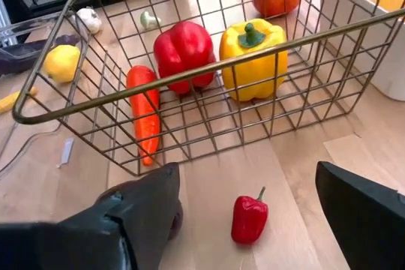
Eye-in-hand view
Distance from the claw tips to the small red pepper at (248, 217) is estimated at 86 mm.
